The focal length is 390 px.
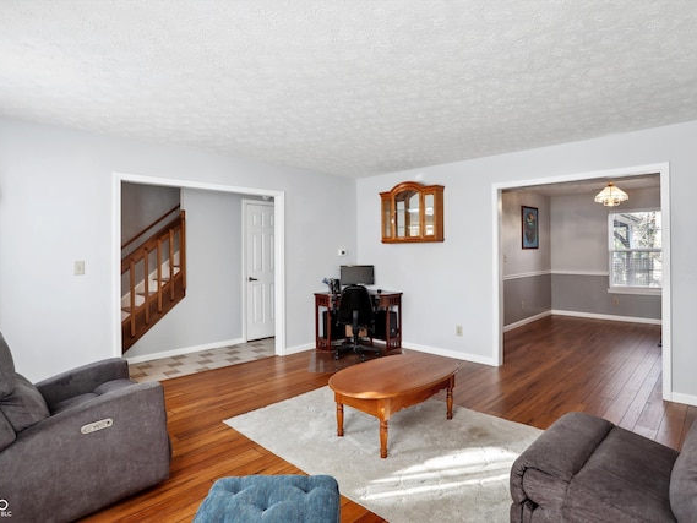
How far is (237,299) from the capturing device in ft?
19.0

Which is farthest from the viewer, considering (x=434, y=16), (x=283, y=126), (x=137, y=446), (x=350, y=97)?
(x=283, y=126)

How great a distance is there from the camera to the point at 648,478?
54.6 inches

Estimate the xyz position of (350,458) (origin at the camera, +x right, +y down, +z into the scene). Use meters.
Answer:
(0.02, 1.25, 2.49)

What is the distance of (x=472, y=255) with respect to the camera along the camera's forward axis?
462cm

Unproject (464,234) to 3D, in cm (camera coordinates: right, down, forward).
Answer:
(141, -32, 470)

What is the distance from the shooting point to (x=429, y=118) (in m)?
3.16

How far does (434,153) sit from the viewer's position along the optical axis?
4.33 m

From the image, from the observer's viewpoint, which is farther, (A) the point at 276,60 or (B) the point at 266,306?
(B) the point at 266,306

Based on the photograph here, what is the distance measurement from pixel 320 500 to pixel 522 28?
2.23 metres

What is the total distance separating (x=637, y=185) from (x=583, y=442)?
6.58 meters

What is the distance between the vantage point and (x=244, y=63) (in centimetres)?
224

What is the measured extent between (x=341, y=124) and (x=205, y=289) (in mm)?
3258

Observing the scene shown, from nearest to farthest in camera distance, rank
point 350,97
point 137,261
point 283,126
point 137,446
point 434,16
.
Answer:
point 434,16, point 137,446, point 350,97, point 283,126, point 137,261

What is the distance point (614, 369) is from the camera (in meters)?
4.21

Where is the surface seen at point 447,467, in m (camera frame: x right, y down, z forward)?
(0.60, 1.25, 2.36)

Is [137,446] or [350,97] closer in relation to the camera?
[137,446]

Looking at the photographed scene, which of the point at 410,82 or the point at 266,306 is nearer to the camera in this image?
the point at 410,82

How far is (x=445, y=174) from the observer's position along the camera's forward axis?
4866mm

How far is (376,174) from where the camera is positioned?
18.0 feet

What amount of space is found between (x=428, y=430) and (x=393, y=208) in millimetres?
3145

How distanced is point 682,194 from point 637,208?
427 cm

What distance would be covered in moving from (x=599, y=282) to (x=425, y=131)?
5743 millimetres
